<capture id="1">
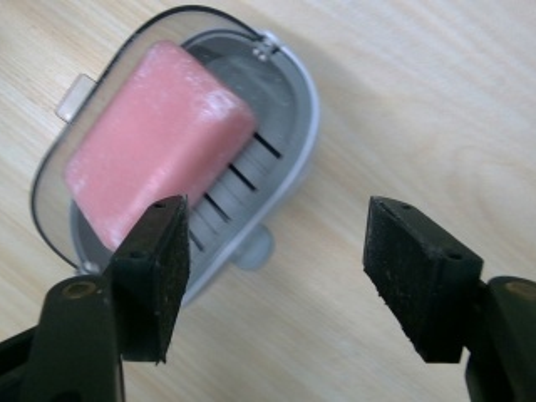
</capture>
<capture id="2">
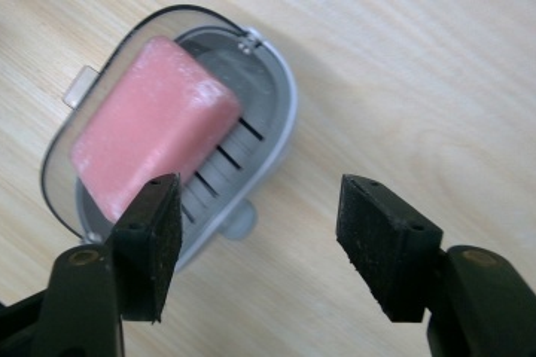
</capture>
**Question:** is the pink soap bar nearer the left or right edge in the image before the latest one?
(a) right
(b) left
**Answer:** b

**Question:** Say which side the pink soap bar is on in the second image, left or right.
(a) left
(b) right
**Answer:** a

